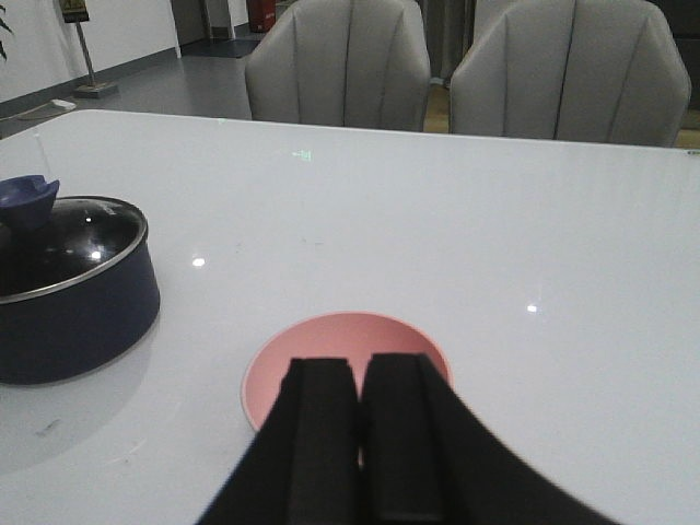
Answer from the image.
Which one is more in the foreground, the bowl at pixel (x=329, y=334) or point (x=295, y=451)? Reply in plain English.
Of the bowl at pixel (x=329, y=334) and point (x=295, y=451), the camera is closer to point (x=295, y=451).
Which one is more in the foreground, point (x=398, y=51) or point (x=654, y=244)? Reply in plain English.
Of point (x=398, y=51) and point (x=654, y=244), the camera is closer to point (x=654, y=244).
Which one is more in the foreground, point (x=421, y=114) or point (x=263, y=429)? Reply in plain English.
Of point (x=421, y=114) and point (x=263, y=429), the camera is closer to point (x=263, y=429).
